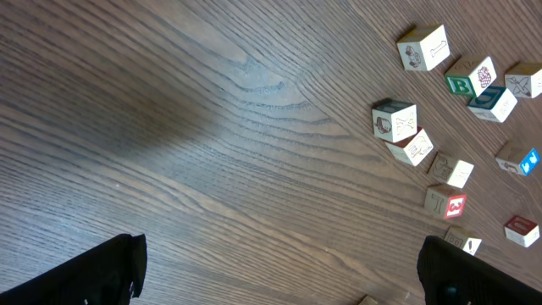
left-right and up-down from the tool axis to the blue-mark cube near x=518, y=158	right: 13in, down: 4in
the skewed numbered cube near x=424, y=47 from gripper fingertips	9in
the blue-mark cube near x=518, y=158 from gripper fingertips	17in
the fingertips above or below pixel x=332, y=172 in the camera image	below
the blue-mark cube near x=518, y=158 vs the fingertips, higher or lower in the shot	higher
